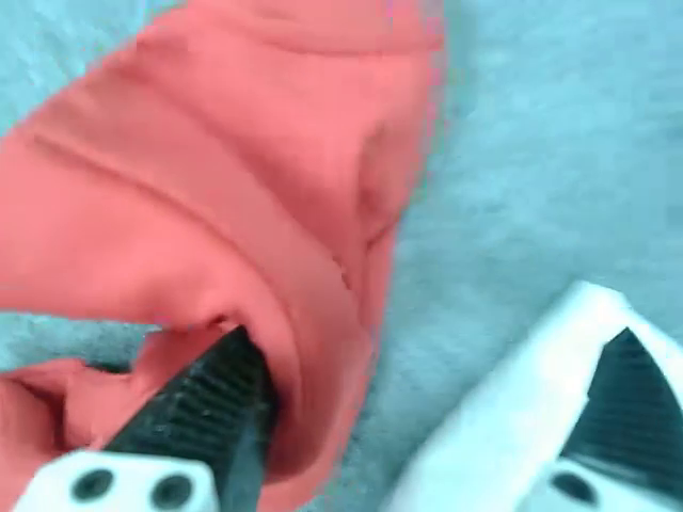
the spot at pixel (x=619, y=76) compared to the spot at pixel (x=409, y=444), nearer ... the spot at pixel (x=619, y=76)
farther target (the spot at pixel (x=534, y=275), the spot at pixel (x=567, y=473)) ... the spot at pixel (x=534, y=275)
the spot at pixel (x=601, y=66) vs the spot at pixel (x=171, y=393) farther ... the spot at pixel (x=601, y=66)
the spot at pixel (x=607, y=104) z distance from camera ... 15.7 cm
